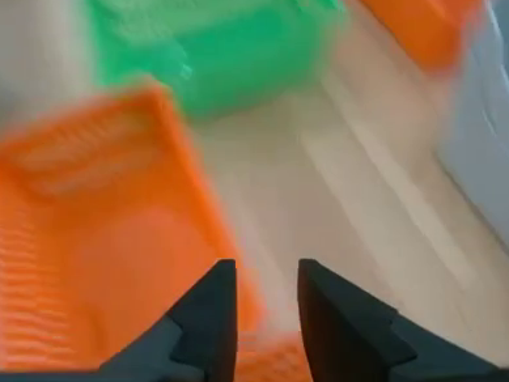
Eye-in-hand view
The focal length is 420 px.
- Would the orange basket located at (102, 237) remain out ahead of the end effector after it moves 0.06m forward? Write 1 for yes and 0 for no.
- 1
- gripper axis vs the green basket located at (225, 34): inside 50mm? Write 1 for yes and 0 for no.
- 0
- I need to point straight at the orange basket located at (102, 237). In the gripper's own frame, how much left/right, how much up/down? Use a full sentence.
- The in-plane displacement from the gripper axis to the orange basket located at (102, 237) amounts to 89mm to the left and 49mm down.
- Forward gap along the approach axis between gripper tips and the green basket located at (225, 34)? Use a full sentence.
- Along the tool axis, the green basket located at (225, 34) sits beyond the tool tip by 258mm.
